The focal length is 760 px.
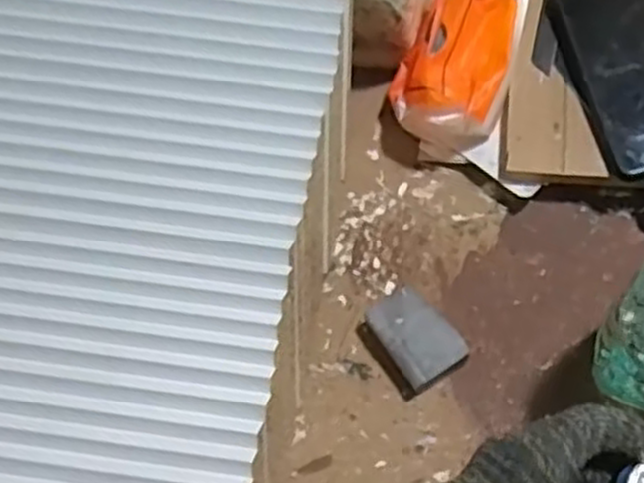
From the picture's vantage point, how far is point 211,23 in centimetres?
57.3

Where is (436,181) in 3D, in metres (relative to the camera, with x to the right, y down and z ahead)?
(0.093, -0.047, 0.604)

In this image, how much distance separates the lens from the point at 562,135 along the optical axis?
1.860 feet

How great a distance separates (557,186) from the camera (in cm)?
57.8

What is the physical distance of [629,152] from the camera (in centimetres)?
53.7

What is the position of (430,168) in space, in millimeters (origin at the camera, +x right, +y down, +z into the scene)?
(89, -58, 610)

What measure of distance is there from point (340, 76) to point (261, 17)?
0.066 meters

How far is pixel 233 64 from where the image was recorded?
1.865 feet

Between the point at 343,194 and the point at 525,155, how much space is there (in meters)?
0.145

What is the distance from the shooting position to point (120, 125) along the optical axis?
1.907ft

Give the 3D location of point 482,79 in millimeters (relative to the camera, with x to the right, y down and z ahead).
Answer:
(126, -125, 590)

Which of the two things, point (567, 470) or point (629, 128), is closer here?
point (567, 470)

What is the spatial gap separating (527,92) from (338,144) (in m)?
0.150

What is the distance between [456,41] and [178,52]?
0.201m

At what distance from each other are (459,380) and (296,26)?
273 millimetres

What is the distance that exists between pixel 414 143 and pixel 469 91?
0.203ft

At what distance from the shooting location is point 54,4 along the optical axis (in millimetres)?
600

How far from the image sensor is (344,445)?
0.532 meters

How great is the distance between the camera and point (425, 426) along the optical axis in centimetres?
52.8

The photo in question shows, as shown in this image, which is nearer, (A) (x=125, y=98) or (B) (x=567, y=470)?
(B) (x=567, y=470)
